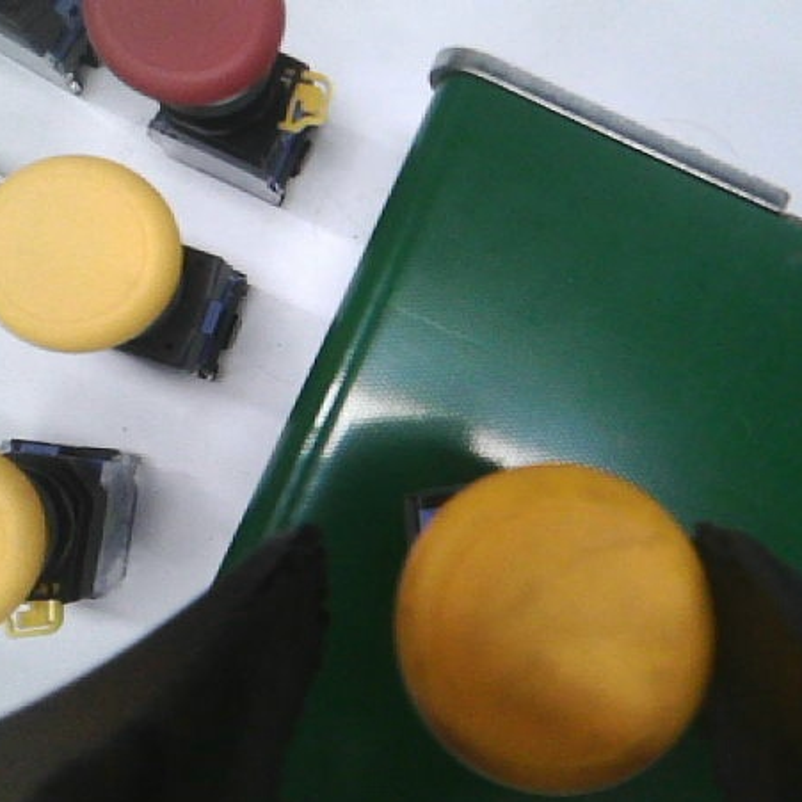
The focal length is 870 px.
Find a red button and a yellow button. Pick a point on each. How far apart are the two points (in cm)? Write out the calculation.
Red button: pixel (185, 52), depth ≈ 17.5 cm
Yellow button: pixel (73, 239), depth ≈ 16.9 cm
Difference in the image plane ≈ 4.3 cm
Depth difference = 17.5 - 16.9 = 0.6 cm
Total distance = sqrt(difference in the image plane^2 + depth difference^2) = sqrt(4.3^2 + 0.6^2) = 4.3 cm
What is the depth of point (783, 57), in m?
0.273
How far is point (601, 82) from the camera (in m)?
0.265
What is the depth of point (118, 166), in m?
0.173
